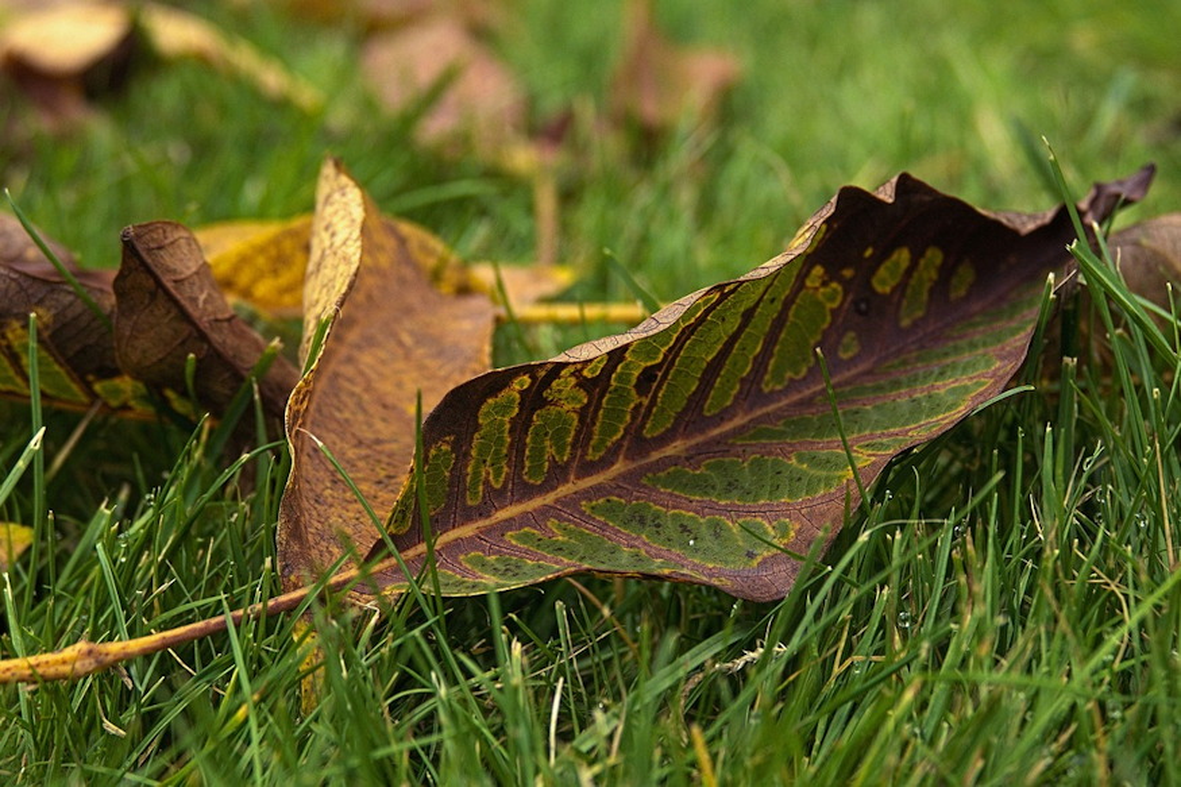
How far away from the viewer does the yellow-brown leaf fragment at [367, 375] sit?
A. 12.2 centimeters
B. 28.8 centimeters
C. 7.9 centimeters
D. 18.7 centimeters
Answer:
B.
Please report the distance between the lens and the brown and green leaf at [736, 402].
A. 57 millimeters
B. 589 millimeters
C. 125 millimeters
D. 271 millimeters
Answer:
D.
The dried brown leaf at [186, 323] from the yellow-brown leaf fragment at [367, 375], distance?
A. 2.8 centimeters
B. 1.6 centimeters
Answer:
A.
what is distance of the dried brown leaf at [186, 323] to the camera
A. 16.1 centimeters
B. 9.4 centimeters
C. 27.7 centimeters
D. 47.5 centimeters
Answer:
C.
